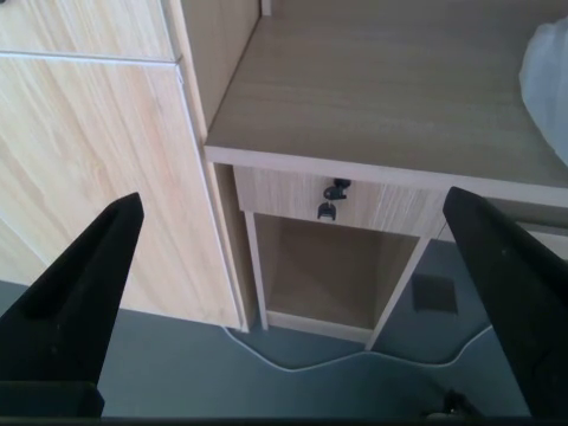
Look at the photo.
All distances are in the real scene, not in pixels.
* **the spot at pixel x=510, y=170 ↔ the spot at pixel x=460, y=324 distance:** 76 cm
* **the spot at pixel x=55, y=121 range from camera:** 48 cm
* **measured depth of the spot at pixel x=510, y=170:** 45 cm
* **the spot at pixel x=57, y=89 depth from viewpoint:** 44 cm
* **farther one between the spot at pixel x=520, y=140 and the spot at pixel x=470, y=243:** the spot at pixel x=520, y=140
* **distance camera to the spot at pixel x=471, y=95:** 54 cm
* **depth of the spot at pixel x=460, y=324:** 108 cm
